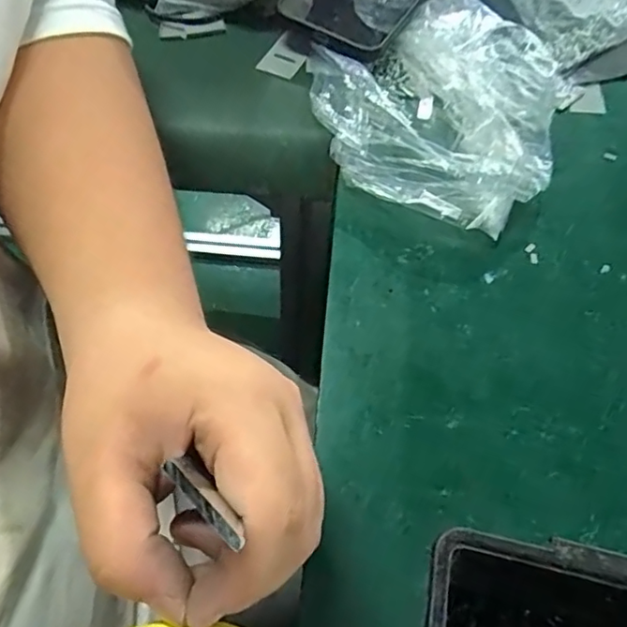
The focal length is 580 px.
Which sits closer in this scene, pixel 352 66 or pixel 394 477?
pixel 394 477

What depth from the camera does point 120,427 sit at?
0.175 metres

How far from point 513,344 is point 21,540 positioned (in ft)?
0.815

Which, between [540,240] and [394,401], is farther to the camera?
[540,240]

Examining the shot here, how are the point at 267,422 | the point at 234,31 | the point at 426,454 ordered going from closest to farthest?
the point at 267,422 < the point at 426,454 < the point at 234,31

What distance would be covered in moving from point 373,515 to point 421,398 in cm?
6.1

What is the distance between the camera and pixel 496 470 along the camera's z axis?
0.272 m

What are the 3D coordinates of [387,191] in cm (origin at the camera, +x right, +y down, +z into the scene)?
(4.1, -6.8, 33.1)

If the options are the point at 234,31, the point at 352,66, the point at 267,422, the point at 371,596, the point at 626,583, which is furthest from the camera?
the point at 234,31

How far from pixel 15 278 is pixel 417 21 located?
0.287 m

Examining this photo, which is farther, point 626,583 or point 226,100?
point 226,100

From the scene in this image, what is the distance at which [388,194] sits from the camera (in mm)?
331

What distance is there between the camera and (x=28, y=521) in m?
0.245

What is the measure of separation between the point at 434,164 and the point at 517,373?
11.9cm

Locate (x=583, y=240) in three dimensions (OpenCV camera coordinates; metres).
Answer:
(0.146, -0.040, 0.329)

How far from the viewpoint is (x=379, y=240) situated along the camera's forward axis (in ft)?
1.066

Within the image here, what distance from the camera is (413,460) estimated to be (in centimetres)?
27.0

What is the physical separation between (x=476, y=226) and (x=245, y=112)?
158 mm

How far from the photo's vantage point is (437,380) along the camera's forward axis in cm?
29.1

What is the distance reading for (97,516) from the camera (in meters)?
0.163

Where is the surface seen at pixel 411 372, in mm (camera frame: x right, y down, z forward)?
(48, 29, 292)

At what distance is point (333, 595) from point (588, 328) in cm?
18.3

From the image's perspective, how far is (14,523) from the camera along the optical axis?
239mm
